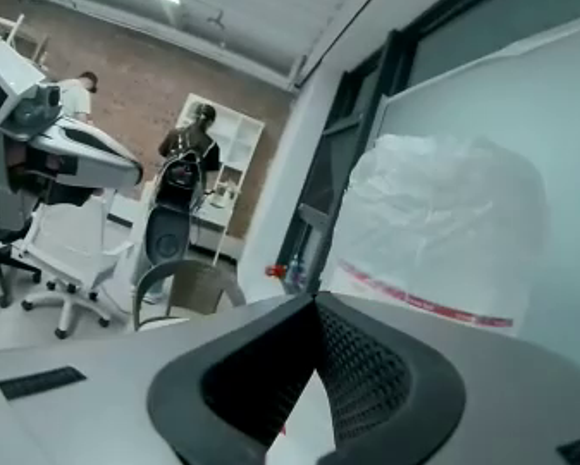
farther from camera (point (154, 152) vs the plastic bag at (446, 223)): point (154, 152)
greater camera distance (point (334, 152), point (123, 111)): point (123, 111)
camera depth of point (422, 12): 1.13 meters
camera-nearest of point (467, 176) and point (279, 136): point (467, 176)
